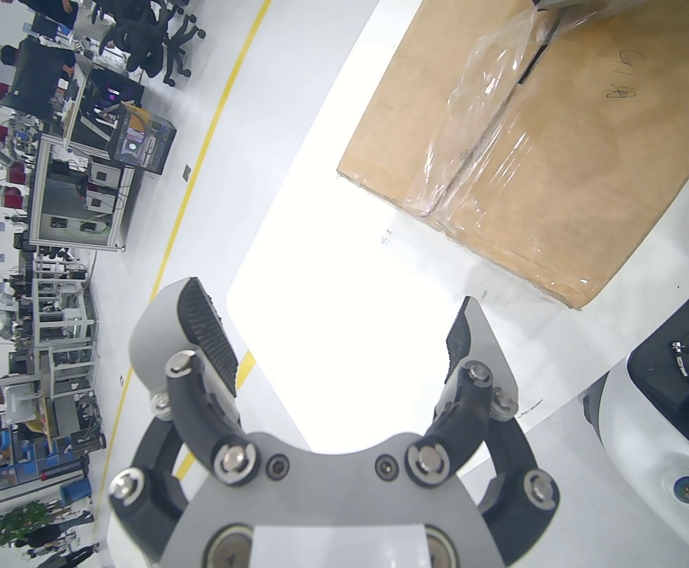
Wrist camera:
pixel (559, 86) vs pixel (539, 419) nearer	Pixel (559, 86)
pixel (110, 178) observed depth	255.1 cm
camera depth of pixel (89, 60)	226.8 cm
